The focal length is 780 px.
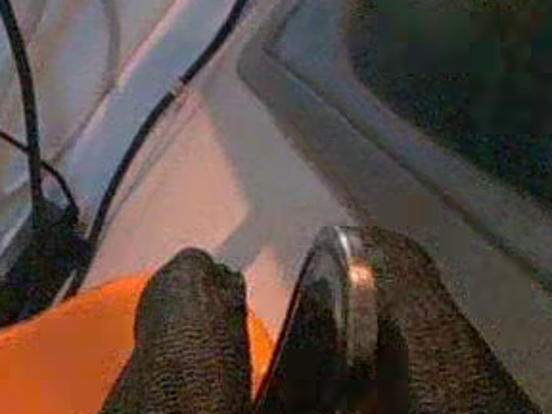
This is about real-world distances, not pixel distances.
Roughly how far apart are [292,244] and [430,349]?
0.209 meters

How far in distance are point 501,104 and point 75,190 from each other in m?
0.258

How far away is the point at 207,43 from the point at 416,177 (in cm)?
26.2

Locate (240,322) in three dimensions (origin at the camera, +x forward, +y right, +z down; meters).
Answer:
(0.082, -0.004, 0.012)

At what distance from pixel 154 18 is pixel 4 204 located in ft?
0.486

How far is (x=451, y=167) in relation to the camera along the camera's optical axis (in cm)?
23.4

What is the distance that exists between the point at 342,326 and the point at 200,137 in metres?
0.341

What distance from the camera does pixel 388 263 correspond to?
0.083 m

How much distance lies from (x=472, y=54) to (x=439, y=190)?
0.570 feet

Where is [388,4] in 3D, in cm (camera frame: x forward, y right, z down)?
(37.3, 5.3, -9.6)

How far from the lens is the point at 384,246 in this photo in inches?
3.38

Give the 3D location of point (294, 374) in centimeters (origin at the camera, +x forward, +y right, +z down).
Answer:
(9.1, 0.2, 2.0)

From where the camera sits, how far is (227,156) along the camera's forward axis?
0.374 meters

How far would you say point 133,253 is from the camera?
0.398 m

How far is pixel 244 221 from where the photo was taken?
323mm

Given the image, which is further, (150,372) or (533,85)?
(533,85)

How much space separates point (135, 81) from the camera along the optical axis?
1.557 feet

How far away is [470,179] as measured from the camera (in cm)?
22.5

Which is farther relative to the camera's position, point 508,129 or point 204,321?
point 508,129

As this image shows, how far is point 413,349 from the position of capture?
0.072 m
